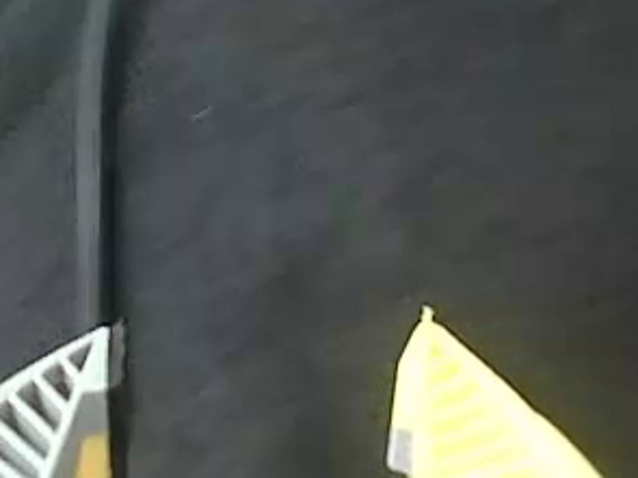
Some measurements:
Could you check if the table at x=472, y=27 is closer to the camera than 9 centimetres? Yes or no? no
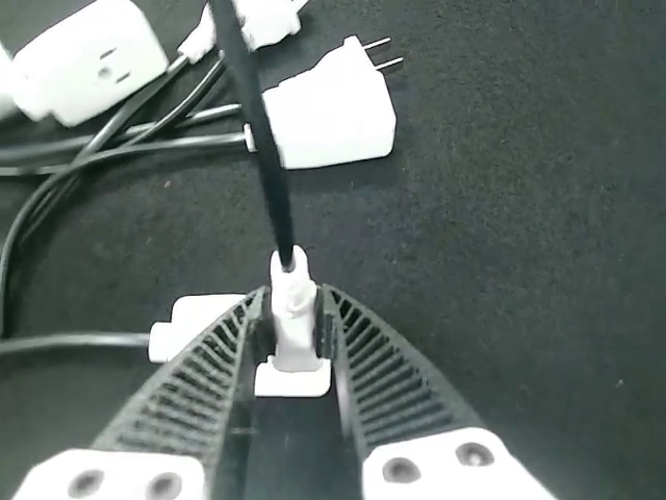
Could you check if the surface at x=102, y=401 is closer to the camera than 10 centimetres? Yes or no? no
